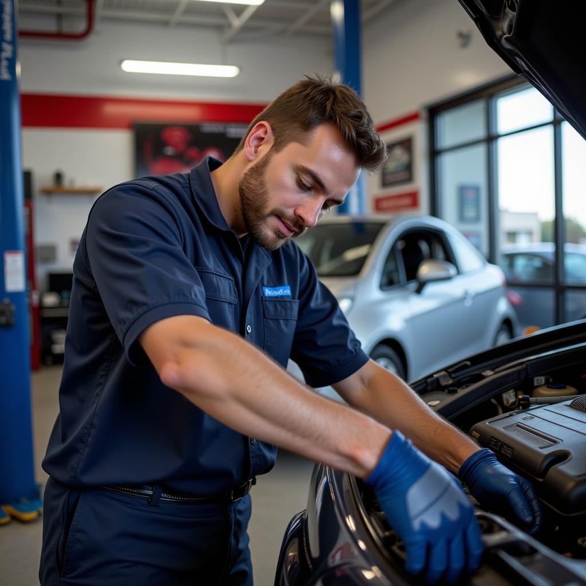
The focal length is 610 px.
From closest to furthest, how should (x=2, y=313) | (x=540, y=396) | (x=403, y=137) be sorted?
(x=540, y=396) → (x=2, y=313) → (x=403, y=137)

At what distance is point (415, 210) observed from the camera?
828cm

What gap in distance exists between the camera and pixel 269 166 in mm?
1298

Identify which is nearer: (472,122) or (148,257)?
(148,257)

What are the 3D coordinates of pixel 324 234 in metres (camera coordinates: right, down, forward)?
(0.20, -0.38, 4.00)

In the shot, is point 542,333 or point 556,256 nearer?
point 542,333

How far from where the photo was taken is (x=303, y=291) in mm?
1521

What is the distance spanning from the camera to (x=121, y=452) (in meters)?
1.13

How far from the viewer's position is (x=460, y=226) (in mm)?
7980

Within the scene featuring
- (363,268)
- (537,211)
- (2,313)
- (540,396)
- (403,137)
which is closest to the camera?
(540,396)

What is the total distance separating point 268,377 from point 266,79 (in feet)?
30.0

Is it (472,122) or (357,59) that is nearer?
(357,59)

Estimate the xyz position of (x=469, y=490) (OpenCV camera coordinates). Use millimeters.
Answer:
(331, 371, 1151)

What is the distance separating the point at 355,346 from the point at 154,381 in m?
0.54

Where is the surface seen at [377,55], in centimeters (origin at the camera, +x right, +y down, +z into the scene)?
(122, -344, 889)

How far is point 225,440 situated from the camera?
120cm

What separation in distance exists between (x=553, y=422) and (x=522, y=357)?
557 millimetres

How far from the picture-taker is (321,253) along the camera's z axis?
3859 millimetres

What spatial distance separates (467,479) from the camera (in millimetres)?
1120

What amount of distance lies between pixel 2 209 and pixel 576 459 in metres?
2.81

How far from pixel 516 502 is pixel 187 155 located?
331 inches

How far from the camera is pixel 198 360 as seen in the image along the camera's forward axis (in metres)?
0.85

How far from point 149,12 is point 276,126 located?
26.7ft
